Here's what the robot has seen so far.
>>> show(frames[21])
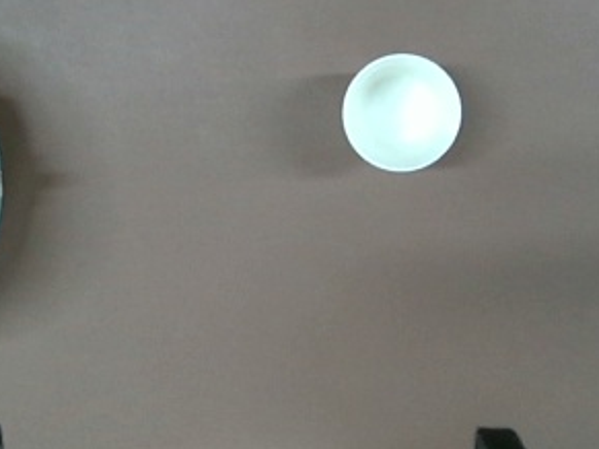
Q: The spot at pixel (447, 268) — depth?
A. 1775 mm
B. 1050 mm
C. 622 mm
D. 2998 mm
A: C
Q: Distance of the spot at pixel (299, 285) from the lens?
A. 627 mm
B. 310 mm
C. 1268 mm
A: A
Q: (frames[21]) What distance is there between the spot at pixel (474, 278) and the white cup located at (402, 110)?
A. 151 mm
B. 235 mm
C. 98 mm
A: A
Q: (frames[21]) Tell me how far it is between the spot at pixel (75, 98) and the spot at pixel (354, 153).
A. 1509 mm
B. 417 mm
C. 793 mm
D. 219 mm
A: D
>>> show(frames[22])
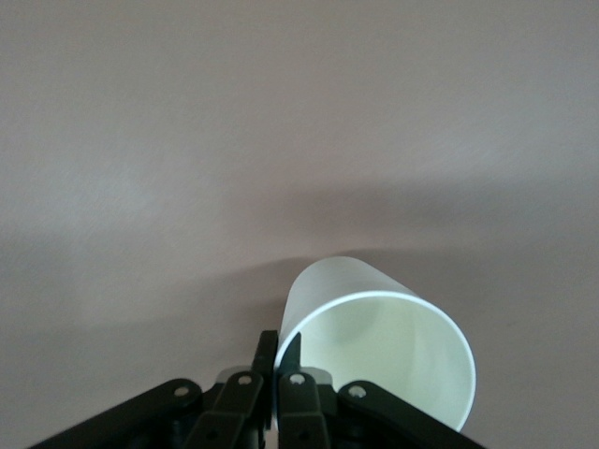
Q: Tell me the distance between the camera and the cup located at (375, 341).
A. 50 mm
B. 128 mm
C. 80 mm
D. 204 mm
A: D
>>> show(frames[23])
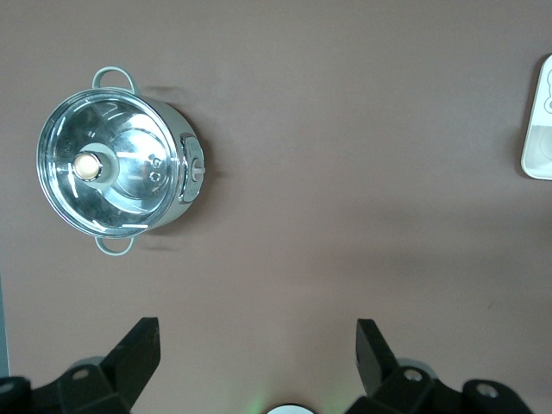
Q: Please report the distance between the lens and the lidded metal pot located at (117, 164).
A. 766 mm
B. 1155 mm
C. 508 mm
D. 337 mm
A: C
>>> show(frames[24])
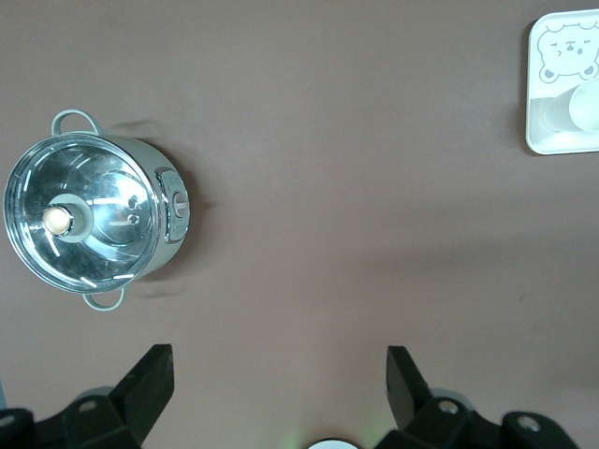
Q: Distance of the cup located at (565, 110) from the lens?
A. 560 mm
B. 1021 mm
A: A
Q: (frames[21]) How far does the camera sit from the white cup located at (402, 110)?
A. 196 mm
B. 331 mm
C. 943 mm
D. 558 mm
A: D
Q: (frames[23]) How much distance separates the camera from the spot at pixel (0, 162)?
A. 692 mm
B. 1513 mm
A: A
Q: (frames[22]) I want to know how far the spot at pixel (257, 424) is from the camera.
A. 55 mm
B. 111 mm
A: B
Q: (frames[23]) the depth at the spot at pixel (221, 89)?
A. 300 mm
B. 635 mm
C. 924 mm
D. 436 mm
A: B
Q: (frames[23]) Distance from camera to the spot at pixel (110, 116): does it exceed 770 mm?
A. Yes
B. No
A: B
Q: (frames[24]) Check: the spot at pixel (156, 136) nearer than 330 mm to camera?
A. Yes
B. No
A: B
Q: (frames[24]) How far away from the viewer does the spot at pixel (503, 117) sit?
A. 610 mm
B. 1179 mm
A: A
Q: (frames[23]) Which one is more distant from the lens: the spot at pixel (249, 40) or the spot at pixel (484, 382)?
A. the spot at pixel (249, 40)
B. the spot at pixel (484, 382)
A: A
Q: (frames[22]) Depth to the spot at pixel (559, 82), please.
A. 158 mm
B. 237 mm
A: B
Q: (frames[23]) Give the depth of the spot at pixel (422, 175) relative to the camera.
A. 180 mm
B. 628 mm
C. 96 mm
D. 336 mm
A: B
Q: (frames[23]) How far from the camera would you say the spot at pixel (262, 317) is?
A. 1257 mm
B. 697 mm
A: B
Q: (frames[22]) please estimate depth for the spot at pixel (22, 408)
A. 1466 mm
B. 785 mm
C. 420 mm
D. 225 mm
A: D
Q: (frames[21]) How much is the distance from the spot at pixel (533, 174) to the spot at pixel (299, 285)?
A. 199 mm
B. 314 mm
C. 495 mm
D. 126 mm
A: A
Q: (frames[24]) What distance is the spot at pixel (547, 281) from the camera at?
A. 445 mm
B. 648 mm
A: B
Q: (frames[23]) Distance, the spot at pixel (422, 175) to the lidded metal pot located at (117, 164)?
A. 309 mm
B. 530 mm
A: B
